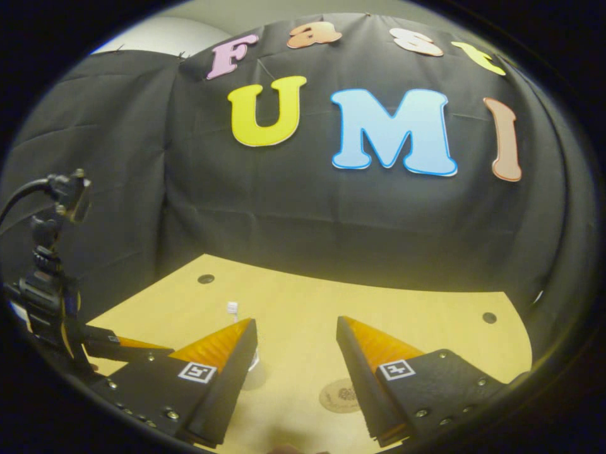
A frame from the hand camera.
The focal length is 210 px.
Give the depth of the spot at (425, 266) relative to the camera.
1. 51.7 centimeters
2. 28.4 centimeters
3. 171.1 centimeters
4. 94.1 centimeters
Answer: 1.
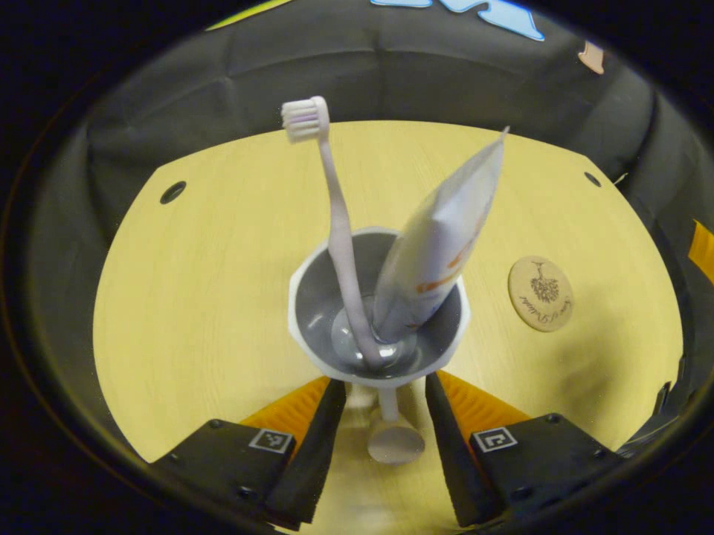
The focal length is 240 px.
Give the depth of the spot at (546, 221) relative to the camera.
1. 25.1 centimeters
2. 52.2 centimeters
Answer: 1.
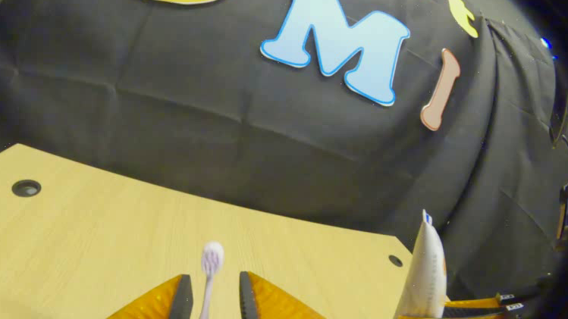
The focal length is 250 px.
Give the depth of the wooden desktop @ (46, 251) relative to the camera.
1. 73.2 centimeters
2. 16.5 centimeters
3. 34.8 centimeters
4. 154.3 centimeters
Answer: 2.
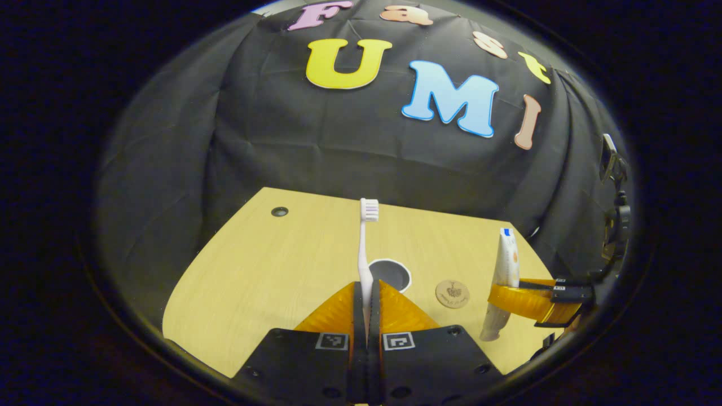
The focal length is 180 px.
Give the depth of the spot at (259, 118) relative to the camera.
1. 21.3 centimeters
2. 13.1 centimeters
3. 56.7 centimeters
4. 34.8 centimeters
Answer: 3.
